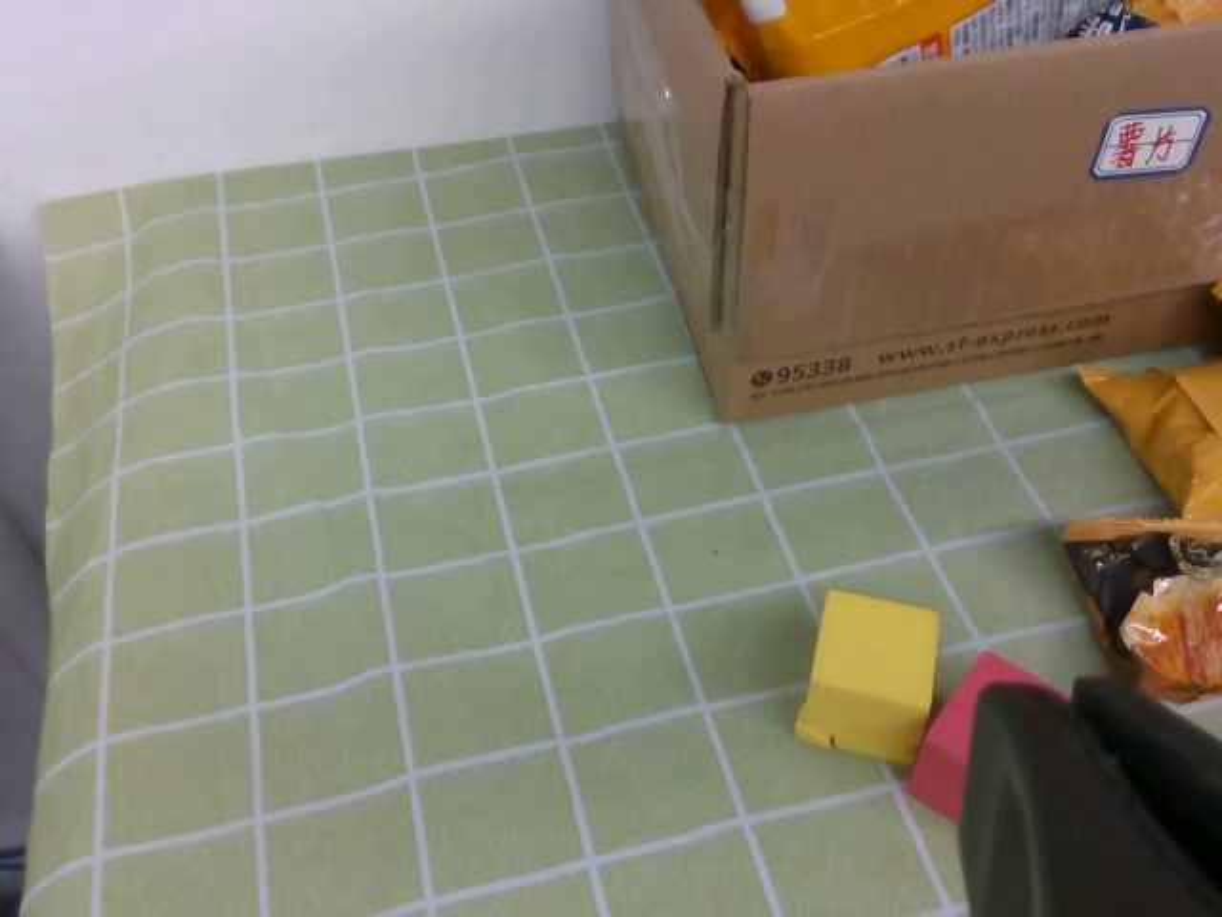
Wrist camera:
Operator: the yellow cube @ (875, 654), width
A. 2.4 centimetres B. 5.6 centimetres C. 3.7 centimetres
Robot: C.
Operator: How far back from the lens is the pink cube @ (940, 768)?
A. 10.6 centimetres B. 19.4 centimetres C. 35.3 centimetres D. 64.3 centimetres
Robot: C.
